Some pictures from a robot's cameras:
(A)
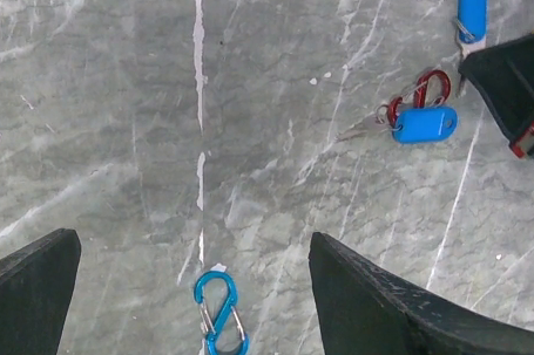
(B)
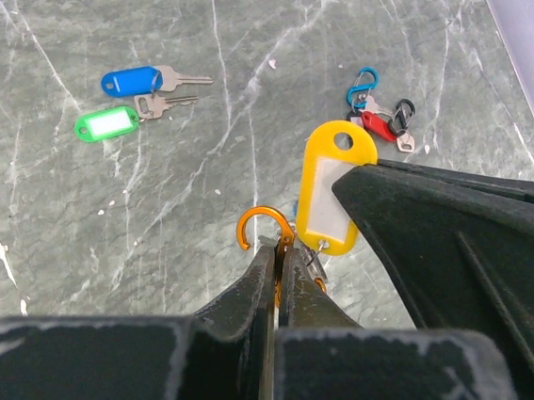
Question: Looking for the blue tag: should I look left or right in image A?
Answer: right

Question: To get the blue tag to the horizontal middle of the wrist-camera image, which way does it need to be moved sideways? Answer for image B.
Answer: right

